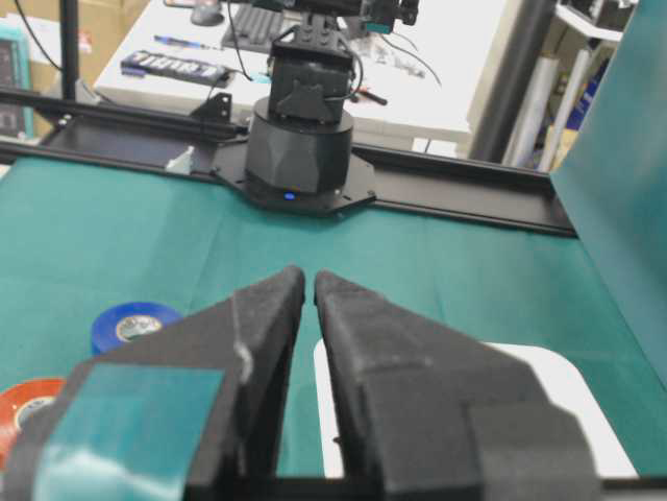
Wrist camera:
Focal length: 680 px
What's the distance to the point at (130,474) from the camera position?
7.8cm
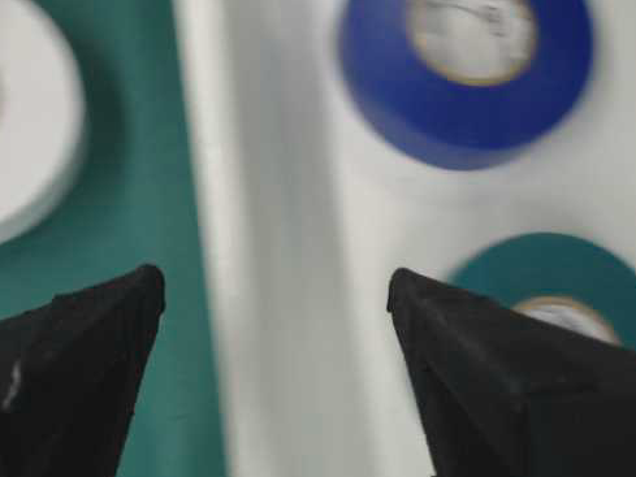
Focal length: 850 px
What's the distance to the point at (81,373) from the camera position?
10.9cm
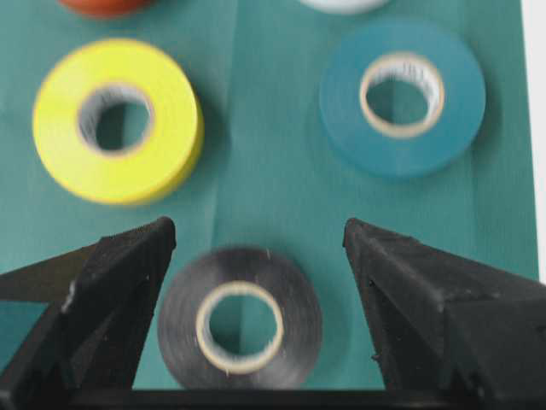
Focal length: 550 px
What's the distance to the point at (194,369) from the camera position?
23.1cm
